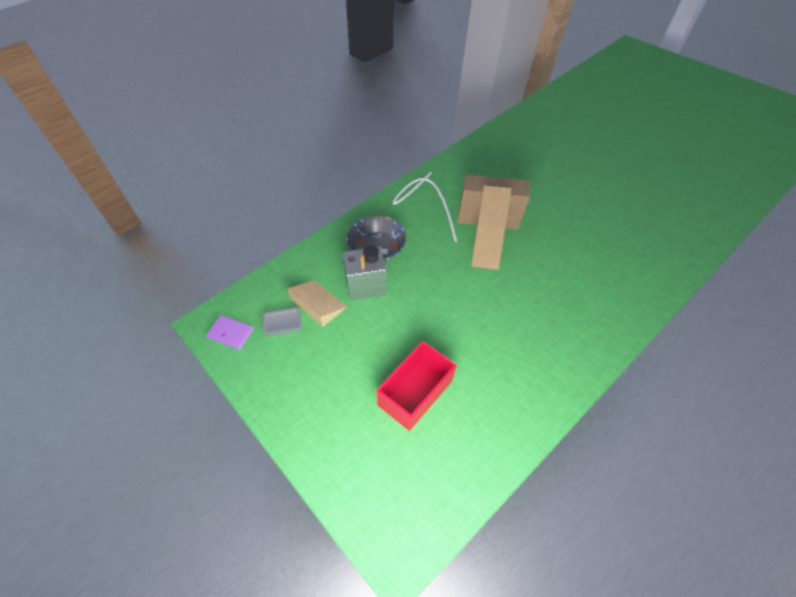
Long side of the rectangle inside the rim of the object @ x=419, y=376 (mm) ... 112
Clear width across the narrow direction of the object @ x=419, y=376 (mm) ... 63
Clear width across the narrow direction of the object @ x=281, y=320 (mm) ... 41
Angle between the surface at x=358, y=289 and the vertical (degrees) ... 0
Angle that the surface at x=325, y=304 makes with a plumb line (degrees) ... 63
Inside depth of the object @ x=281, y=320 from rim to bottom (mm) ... 8
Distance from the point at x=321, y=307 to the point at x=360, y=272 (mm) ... 102
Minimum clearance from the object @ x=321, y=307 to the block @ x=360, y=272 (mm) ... 14
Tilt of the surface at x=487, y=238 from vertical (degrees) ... 53
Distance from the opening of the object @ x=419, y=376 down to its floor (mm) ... 58
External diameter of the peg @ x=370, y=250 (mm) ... 30
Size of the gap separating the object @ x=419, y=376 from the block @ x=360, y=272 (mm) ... 157
